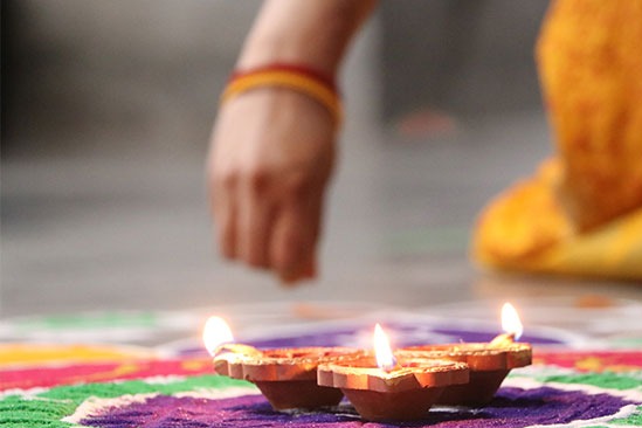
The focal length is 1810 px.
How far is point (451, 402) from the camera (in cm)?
79.9
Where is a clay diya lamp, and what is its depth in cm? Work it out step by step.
Position in the image: (278, 370)
Edge pixels: (205, 344), (342, 393)
Size in pixels = √((342 − 205)² + (393 − 344)²) = 145 px
True size ≈ 6.3 cm
Distance from the camera = focal length × true size ÷ size in pixels = 1810 × 6.3 ÷ 145 = 78.6 cm
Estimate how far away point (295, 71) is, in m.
1.054
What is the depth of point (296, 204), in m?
1.017
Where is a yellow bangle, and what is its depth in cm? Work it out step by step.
Position in the image: (290, 83)
Edge pixels: (232, 77), (339, 97)
Size in pixels = √((339 − 232)² + (97 − 77)²) = 109 px
True size ≈ 6.4 cm
Distance from the camera = focal length × true size ÷ size in pixels = 1810 × 6.4 ÷ 109 = 106.3 cm
